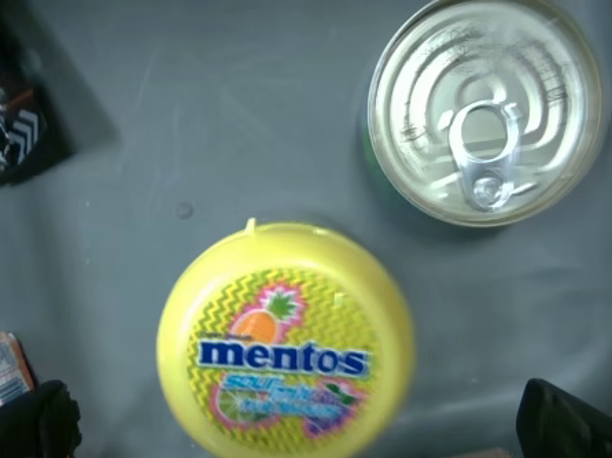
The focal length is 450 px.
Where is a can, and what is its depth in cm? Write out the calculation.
Location: (486, 102)
Opposite edges: (367, 113), (607, 113)
Apparent span = 607 - 367 = 240 px
True span ≈ 7.4 cm
Distance from the camera = focal length × true span / apparent span = 450 × 7.4 / 240 = 13.9 cm
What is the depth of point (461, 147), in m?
0.140
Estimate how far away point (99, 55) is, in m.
0.170
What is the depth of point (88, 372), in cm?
18.7
